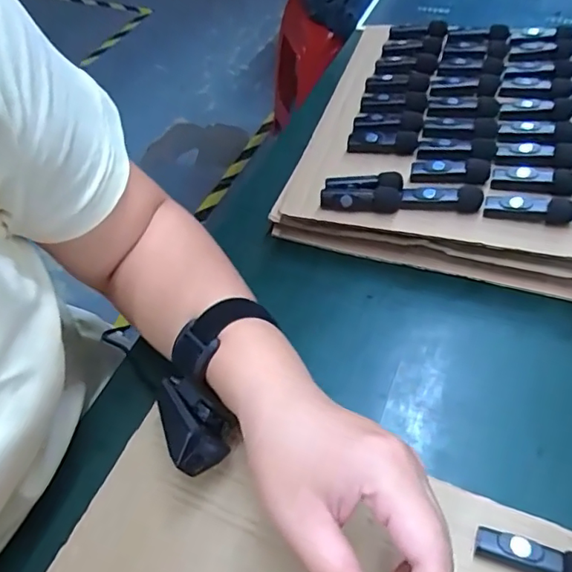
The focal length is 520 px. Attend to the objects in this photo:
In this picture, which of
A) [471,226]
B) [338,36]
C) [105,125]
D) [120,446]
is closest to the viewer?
[105,125]

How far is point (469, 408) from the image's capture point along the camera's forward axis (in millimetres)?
366

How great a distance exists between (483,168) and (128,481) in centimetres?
36.7

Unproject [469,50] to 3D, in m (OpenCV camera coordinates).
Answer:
(0.196, -0.252, 0.551)

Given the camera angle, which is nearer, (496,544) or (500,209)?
(496,544)

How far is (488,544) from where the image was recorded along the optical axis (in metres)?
0.293

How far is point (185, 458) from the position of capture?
12.13 inches

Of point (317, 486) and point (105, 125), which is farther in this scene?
point (105, 125)

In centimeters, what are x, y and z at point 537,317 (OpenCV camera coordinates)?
(19.8, 2.5, 40.5)

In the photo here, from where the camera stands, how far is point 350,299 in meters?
0.441

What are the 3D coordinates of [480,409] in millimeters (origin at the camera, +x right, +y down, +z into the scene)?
(137, 87, 364)

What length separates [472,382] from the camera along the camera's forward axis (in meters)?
0.376

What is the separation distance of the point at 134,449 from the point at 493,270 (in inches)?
12.23

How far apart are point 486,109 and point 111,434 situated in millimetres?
430

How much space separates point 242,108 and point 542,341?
1.624 m

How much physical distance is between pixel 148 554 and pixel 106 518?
0.128 ft

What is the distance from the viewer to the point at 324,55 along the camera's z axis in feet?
4.296

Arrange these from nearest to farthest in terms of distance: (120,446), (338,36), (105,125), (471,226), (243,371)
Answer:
1. (243,371)
2. (105,125)
3. (120,446)
4. (471,226)
5. (338,36)

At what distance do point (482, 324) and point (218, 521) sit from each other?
0.245 m

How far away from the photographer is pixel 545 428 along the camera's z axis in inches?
13.74

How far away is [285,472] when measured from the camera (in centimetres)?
23.0

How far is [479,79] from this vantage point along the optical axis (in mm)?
521

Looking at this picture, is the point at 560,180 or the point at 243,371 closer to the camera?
the point at 243,371
